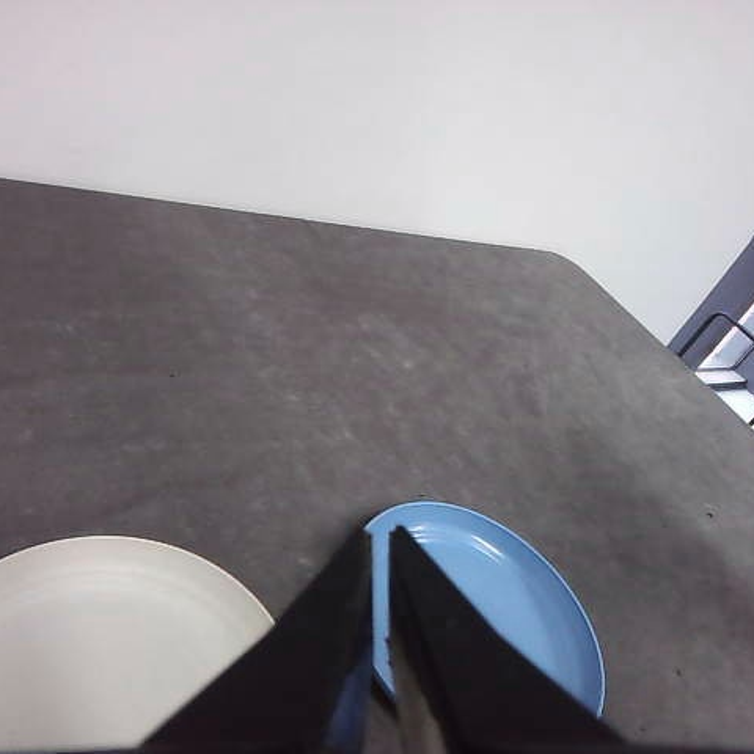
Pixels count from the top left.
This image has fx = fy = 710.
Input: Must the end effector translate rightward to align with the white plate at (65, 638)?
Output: No
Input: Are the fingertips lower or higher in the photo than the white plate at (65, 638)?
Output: Higher
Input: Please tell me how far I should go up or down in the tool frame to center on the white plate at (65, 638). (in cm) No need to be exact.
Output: Down 20 centimeters
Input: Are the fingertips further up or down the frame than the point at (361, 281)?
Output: Down
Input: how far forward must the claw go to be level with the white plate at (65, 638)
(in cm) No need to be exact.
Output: 21 centimeters
